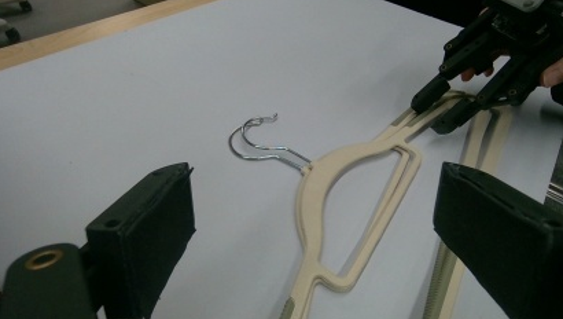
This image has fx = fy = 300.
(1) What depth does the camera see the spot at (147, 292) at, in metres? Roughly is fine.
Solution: 0.07 metres.
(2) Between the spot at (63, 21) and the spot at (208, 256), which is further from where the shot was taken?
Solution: The spot at (63, 21).
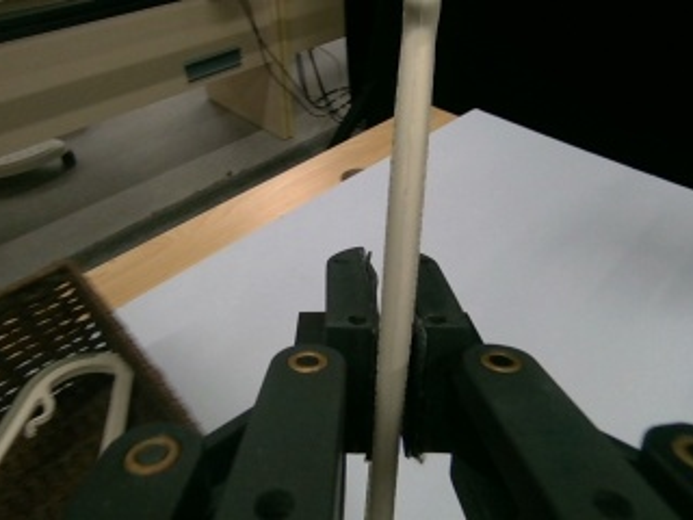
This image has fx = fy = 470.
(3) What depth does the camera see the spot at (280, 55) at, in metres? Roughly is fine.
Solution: 1.66 metres.
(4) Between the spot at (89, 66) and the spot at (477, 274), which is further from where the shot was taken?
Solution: The spot at (89, 66).
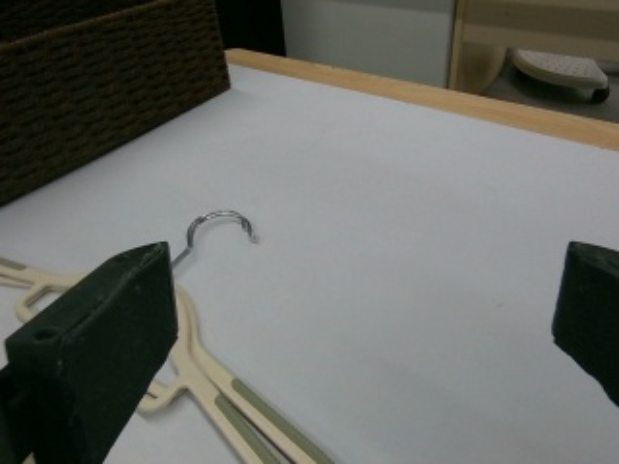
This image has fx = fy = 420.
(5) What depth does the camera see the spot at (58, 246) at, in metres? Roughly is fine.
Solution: 0.35 metres.
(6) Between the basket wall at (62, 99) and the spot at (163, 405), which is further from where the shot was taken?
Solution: The basket wall at (62, 99).
